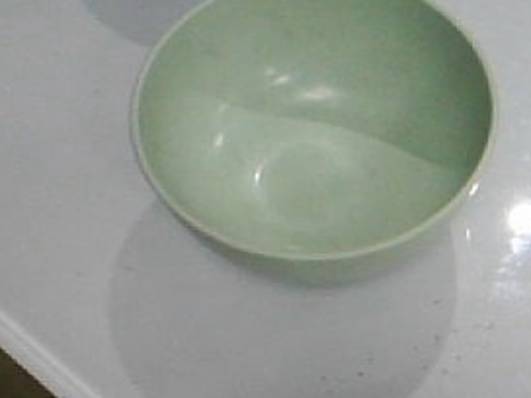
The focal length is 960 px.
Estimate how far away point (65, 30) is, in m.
0.447
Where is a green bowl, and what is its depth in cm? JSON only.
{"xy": [313, 112], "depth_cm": 40.7}
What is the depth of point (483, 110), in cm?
35.4
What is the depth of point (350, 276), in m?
0.346
